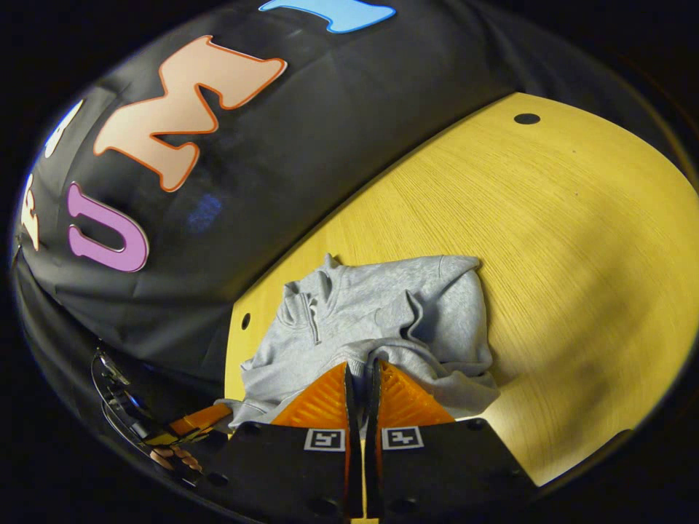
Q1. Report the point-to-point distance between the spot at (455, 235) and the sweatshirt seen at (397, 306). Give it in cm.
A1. 14.4cm.

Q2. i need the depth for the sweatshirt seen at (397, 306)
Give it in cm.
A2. 22.5cm.

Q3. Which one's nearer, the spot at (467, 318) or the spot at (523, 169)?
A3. The spot at (467, 318).

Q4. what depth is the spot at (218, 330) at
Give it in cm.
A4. 67.0cm.

